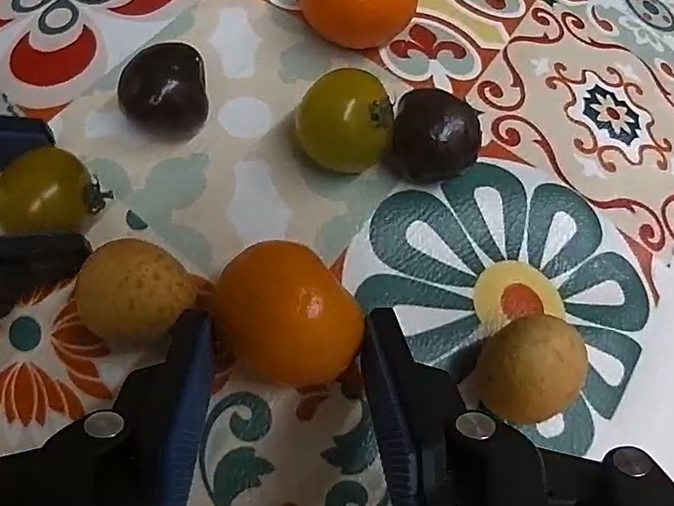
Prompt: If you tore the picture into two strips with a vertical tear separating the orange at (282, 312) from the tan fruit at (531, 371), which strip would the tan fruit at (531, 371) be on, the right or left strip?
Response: Right.

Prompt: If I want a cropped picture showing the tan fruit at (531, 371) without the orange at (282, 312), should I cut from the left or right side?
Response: Left.

